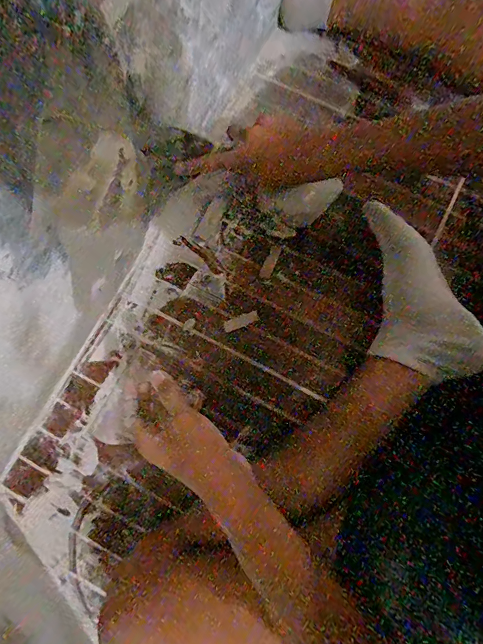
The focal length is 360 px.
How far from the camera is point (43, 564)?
1.344ft

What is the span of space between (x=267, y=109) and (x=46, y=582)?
67.4 cm

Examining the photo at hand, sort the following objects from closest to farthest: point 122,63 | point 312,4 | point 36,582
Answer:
point 122,63
point 36,582
point 312,4

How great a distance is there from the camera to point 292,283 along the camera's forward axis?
480 millimetres

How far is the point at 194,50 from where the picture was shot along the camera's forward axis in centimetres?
39.8

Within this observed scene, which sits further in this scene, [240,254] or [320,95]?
[320,95]

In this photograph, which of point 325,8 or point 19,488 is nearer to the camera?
point 19,488

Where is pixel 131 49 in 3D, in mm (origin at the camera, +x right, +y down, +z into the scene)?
(-92, -227, 303)

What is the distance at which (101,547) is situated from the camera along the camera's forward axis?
0.418 m

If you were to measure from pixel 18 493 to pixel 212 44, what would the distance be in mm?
570

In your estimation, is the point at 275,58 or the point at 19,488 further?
the point at 275,58

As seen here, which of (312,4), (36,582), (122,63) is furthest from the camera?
(312,4)

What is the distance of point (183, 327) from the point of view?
0.472 metres

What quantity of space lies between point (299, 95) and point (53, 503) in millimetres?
648

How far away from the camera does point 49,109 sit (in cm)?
25.6

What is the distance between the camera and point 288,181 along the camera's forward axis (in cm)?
51.8

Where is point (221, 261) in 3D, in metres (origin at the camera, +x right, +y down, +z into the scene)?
(-0.027, -0.082, 0.492)

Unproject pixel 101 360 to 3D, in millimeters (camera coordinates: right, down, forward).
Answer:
(-178, 49, 462)

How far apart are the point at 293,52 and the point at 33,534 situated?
754 mm

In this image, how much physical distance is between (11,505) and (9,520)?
16 millimetres

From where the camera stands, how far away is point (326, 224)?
47.9cm

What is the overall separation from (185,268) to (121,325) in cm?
11.2

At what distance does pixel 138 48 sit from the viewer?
0.310 meters
